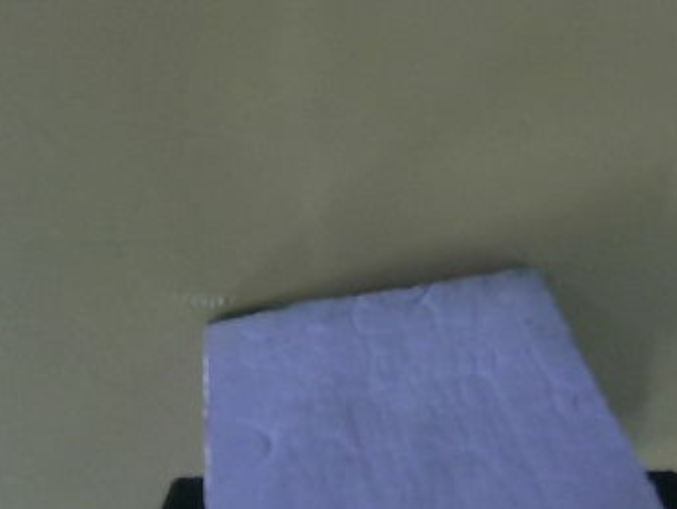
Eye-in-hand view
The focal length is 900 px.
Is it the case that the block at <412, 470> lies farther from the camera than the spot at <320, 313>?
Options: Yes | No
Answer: No
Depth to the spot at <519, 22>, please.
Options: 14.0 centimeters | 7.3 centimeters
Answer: 14.0 centimeters
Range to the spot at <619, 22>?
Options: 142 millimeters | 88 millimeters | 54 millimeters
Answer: 142 millimeters
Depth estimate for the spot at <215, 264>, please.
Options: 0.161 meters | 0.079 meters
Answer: 0.161 meters
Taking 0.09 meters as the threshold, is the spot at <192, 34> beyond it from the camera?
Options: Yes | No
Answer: Yes
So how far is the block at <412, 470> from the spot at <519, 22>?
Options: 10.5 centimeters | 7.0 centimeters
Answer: 7.0 centimeters
